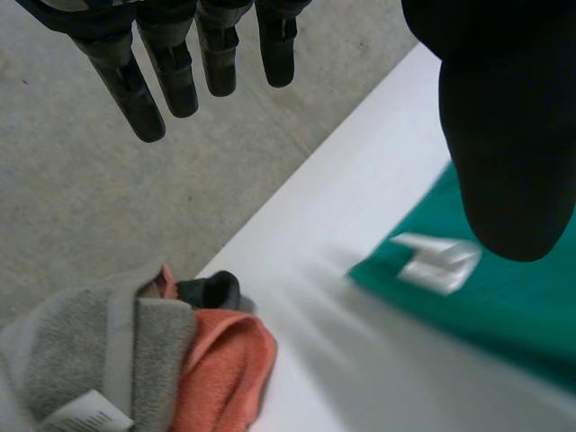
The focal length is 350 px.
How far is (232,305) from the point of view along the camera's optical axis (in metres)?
0.328

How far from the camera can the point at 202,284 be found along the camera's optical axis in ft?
1.128

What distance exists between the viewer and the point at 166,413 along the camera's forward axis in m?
0.233

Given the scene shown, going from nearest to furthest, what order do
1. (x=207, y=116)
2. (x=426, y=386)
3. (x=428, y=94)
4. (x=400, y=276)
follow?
(x=426, y=386)
(x=400, y=276)
(x=428, y=94)
(x=207, y=116)

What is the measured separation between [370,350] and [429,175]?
0.565 ft

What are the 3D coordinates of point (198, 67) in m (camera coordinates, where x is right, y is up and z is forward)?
(-0.145, 0.242, 0.563)

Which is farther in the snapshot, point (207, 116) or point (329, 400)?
point (207, 116)

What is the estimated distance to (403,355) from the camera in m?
0.204

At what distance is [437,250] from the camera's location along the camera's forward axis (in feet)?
0.783

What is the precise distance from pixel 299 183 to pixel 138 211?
0.263 meters

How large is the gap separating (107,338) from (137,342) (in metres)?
0.021

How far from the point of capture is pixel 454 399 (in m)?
0.168

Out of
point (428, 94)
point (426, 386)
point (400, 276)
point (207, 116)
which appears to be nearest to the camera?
point (426, 386)

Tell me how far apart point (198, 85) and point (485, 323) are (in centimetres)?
53.1

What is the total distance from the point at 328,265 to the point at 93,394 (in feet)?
0.676

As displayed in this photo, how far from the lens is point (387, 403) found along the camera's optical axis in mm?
189

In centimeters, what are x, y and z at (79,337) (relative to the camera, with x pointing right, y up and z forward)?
(-15.2, -8.6, 25.5)

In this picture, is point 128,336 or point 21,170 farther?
point 21,170

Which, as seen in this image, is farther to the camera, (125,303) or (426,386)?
(125,303)

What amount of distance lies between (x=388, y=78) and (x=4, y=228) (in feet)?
2.208

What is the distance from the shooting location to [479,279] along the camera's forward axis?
0.674ft

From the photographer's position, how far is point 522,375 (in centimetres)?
15.6

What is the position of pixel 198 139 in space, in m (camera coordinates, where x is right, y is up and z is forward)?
(-0.149, 0.132, 0.581)
